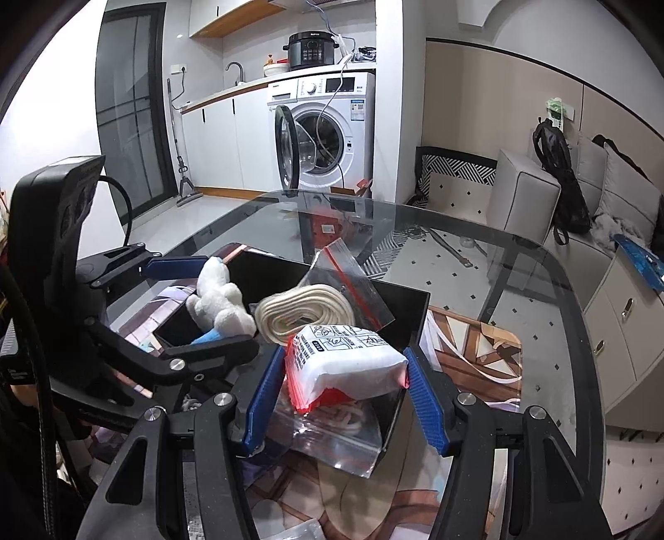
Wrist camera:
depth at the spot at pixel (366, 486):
5 in
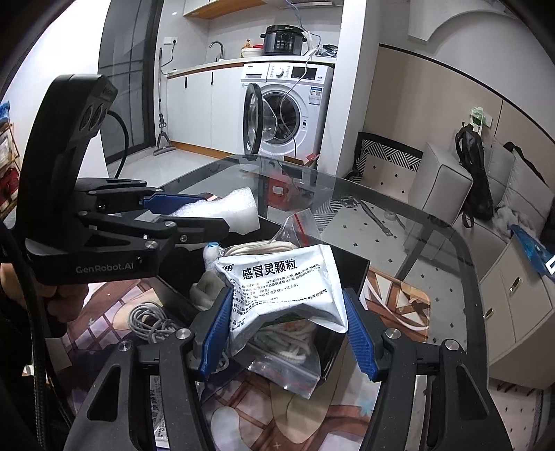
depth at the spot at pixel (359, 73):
34 in
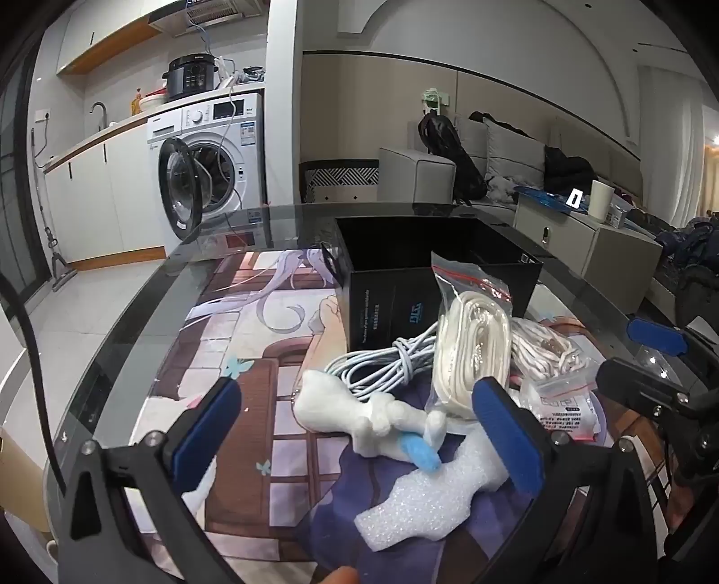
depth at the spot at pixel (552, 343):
7 in
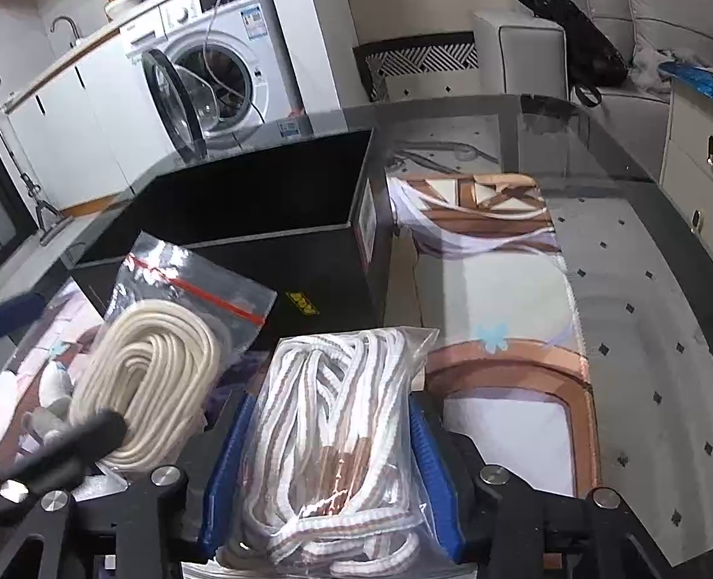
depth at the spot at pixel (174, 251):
6 in
